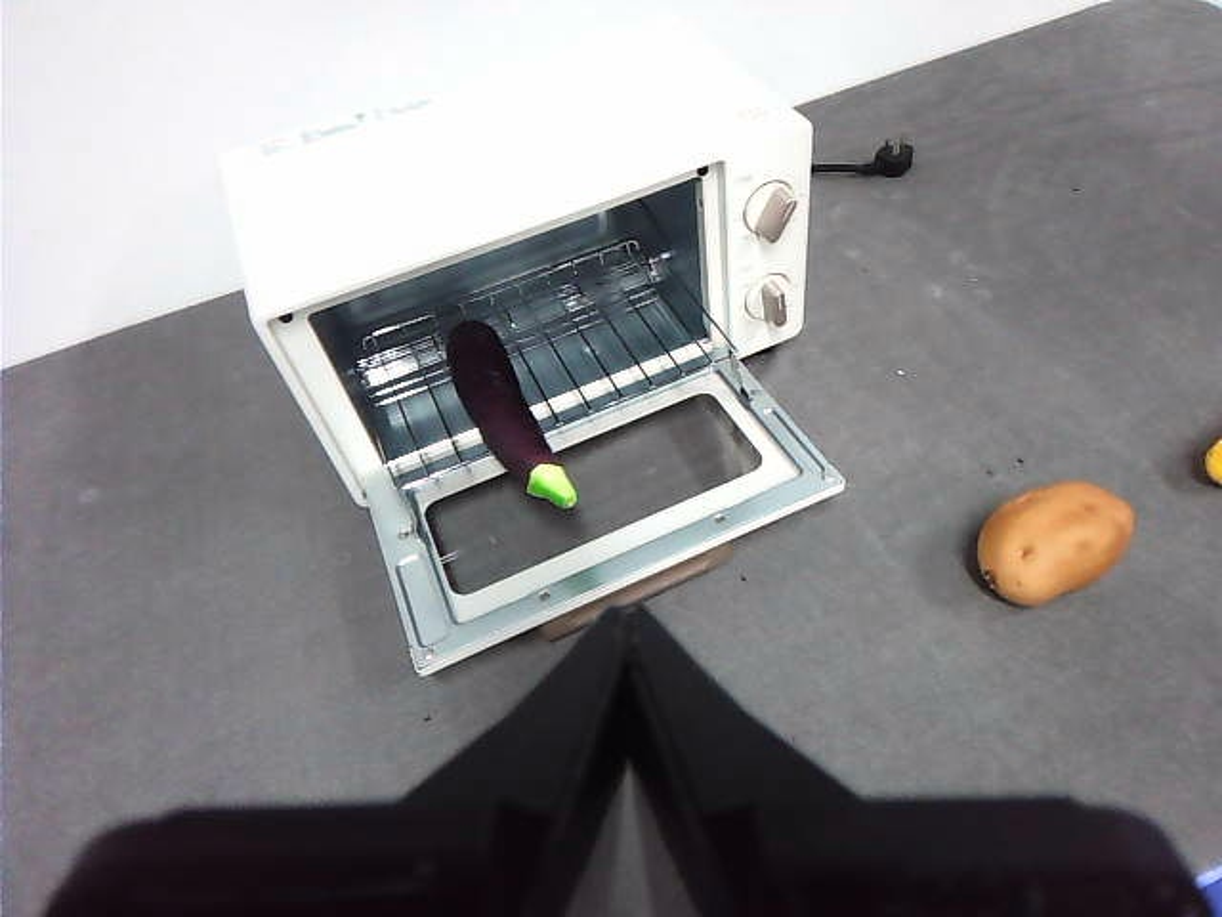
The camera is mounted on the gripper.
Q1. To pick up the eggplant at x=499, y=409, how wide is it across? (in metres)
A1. 0.034 metres

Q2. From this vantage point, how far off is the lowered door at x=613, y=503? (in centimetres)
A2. 62.7 centimetres

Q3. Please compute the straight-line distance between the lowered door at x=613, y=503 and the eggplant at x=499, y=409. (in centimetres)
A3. 12.5 centimetres

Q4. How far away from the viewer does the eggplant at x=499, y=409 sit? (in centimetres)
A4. 54.6 centimetres

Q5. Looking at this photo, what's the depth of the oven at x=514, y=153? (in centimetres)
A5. 56.6 centimetres

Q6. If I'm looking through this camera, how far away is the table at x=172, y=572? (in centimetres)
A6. 63.6 centimetres

